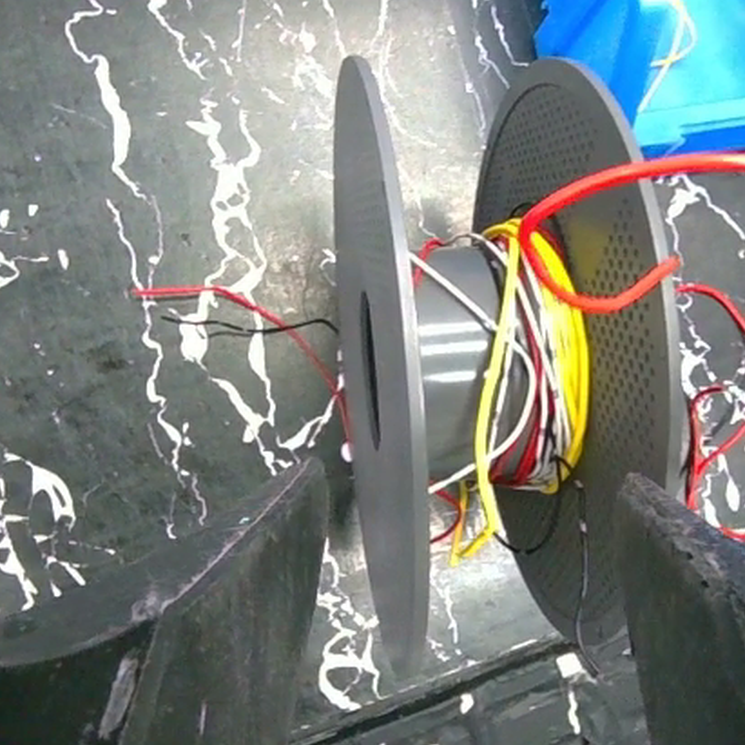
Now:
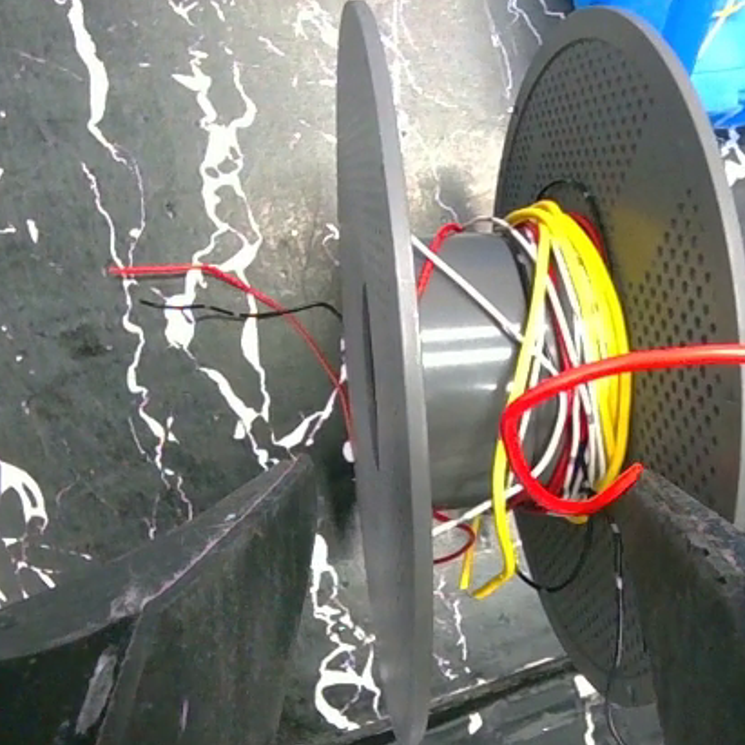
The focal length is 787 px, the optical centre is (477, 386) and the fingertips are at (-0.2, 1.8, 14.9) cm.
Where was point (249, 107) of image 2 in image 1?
[254, 149]
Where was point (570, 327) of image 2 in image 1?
[536, 319]
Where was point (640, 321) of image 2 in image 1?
[594, 310]
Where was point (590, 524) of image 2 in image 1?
[560, 492]
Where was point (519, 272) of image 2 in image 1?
[493, 276]
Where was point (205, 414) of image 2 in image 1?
[217, 420]
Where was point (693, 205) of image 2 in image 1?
[628, 211]
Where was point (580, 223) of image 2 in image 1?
[543, 235]
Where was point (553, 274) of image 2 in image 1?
[522, 276]
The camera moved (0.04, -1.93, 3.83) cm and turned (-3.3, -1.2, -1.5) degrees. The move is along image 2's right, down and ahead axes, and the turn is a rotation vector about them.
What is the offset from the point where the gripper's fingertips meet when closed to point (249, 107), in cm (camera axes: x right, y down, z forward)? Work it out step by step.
Same point in image 1: (254, 149)
Lens distortion: small
Corrected for the turn = (254, 149) rotated by (3.3, 1.2, 1.5) degrees = (274, 94)
Parallax in x = 274 - 249 = 25 px
Pixels from centre = 274 - 477 = -203 px
Depth = (focal length * move right - pixels from centre * move ahead) / parallax = (787 * 0.04 - (-203) * 3.83) / 25 = (31.48 - (-777.49)) / 25 = 808.97 / 25 = 32.4 cm
Right of the camera = (x - centre x) * depth / focal length = (249 - 477) * 32.4 / 787 = -9.4 cm
Down from the camera = (y - centre y) * depth / focal length = (107 - 386) * 32.4 / 787 = -11.5 cm
Offset = (right, down, depth) - fingertips = (-9.4, -11.5, 32.4) - (-0.2, 1.8, 14.9) = (-9.2, -13.3, 17.5) cm
Between the fingers? no
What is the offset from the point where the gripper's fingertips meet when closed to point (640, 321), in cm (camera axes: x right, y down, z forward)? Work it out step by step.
Same point in image 1: (594, 310)
Lens distortion: small
Corrected for the turn = (594, 310) rotated by (3.3, 1.2, 1.5) degrees = (614, 267)
Parallax in y = 267 - 321 = -54 px
Pixels from centre = 267 - 386 = -119 px
Depth = (focal length * move down - pixels from centre * move ahead) / parallax = (787 * (-1.93) - (-119) * 3.83) / (-54) = (-1518.91 - (-455.77)) / (-54) = -1063.14 / (-54) = 19.7 cm
Right of the camera = (x - centre x) * depth / focal length = (640 - 477) * 19.7 / 787 = 4.1 cm
Down from the camera = (y - centre y) * depth / focal length = (321 - 386) * 19.7 / 787 = -1.6 cm
Offset = (right, down, depth) - fingertips = (4.1, -1.6, 19.7) - (-0.2, 1.8, 14.9) = (4.3, -3.4, 4.8) cm
Between the fingers? no
